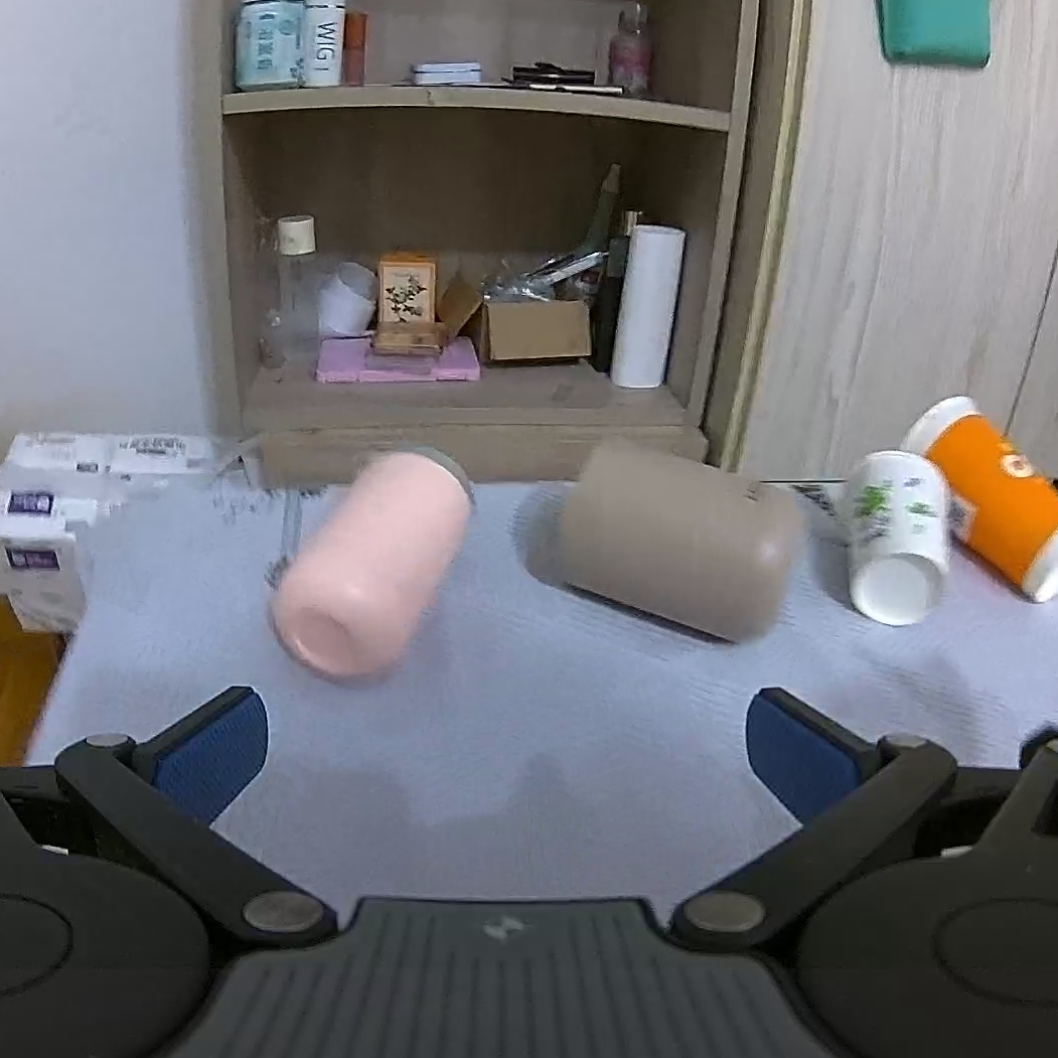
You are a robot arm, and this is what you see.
Distance of the orange paper cup seen at (1004, 500) from the lens?
a. 10 inches
b. 4 inches
c. 15 inches
d. 6 inches
=> c
Distance of the large taupe cup seen at (665, 553) from the lens?
a. 24 inches
b. 7 inches
c. 13 inches
=> c
Distance of the pink cup seen at (374, 566) from the lens?
a. 8 inches
b. 26 inches
c. 12 inches
d. 17 inches
=> c
Distance of the pale blue-grey cloth from the lens?
a. 4 inches
b. 2 inches
c. 12 inches
d. 7 inches
=> c
Distance of the white floral paper cup seen at (898, 537) from the lens?
a. 8 inches
b. 5 inches
c. 14 inches
d. 22 inches
=> c
In the real world, how wide is the pink cup seen at (374, 566)? Roughly is fine.
=> 2 inches.
